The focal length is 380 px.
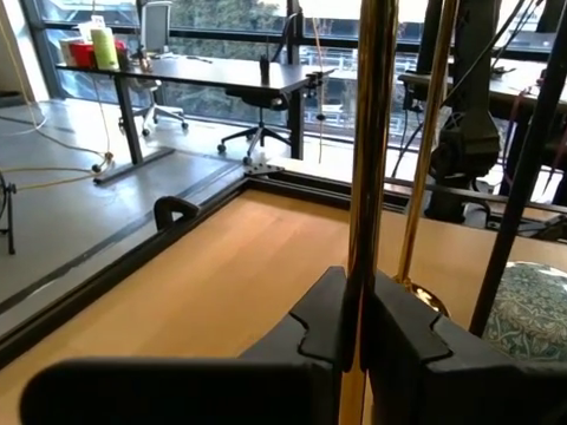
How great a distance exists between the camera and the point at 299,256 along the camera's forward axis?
0.556m

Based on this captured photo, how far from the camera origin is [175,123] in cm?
418.7

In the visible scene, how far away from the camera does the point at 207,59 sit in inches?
109.39

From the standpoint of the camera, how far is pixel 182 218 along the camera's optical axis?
2.069ft

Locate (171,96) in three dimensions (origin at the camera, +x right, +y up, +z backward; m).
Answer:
(-1.127, 1.184, -3.994)

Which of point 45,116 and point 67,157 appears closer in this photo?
point 67,157

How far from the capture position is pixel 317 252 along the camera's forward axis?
1.852ft

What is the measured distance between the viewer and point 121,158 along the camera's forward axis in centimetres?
330.1

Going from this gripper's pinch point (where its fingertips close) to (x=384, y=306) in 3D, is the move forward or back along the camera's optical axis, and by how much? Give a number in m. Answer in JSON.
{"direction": "back", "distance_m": 0.032}

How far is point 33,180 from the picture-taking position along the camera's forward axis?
2.935 m

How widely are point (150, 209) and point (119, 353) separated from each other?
7.391ft

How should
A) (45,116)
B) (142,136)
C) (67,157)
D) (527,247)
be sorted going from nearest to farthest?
1. (527,247)
2. (67,157)
3. (142,136)
4. (45,116)

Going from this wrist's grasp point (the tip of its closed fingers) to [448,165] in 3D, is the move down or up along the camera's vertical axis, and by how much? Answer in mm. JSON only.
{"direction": "up", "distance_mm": 90}

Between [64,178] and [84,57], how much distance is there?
992mm

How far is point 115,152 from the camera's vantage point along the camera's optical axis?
11.163ft

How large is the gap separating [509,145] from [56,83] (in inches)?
206.18

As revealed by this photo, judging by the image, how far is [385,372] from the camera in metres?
0.074

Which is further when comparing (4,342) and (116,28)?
(116,28)

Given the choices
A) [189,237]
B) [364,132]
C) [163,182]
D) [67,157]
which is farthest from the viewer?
[67,157]

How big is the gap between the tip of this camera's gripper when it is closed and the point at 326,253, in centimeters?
46.0

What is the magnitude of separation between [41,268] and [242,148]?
76.50 inches

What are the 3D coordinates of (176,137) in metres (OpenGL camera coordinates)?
(-1.019, 0.720, -3.771)

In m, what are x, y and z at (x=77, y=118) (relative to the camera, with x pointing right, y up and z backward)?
(-2.206, 1.009, -4.282)

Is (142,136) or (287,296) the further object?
(142,136)

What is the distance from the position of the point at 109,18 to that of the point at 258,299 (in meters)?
4.640

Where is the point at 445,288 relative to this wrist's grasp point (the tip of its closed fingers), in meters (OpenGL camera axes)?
(0.096, -0.034, -0.152)

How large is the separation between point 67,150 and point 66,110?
1.458m
